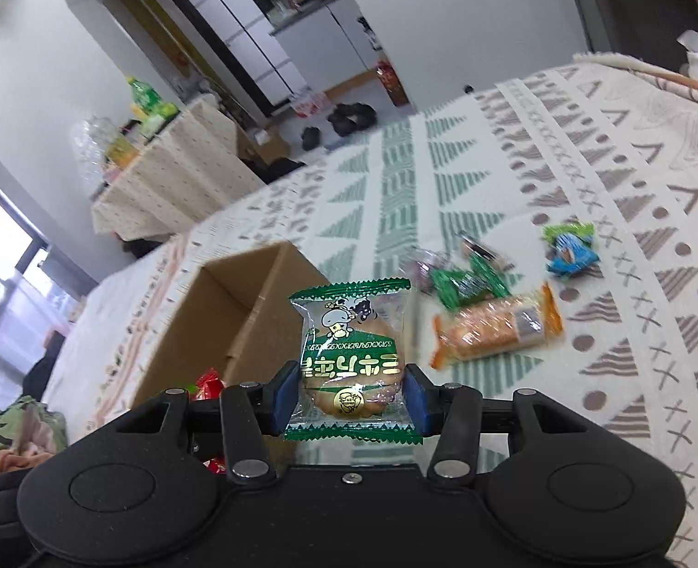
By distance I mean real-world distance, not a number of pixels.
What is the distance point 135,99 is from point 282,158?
90.3cm

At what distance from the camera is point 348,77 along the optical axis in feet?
7.565

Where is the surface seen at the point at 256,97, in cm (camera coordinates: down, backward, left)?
(-183.4, -292.9, 91.2)

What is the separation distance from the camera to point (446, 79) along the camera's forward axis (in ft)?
4.187

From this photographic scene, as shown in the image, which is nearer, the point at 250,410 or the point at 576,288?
the point at 250,410

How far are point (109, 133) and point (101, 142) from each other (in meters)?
0.037

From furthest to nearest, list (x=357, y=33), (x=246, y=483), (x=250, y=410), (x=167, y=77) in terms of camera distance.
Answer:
(x=167, y=77) > (x=357, y=33) > (x=250, y=410) > (x=246, y=483)

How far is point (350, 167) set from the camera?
1.818 feet

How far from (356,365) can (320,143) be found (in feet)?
6.568

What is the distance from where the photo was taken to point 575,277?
9.22 inches

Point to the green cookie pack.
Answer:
(354, 352)

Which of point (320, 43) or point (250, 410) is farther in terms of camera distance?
point (320, 43)

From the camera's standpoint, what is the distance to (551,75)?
0.407 meters

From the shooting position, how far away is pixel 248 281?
372mm

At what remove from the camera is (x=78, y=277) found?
175.5 centimetres

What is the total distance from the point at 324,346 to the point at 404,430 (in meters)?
0.044

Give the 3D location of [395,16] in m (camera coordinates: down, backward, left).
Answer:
(-1.102, -1.084, -0.187)

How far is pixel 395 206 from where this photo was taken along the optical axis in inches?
16.67
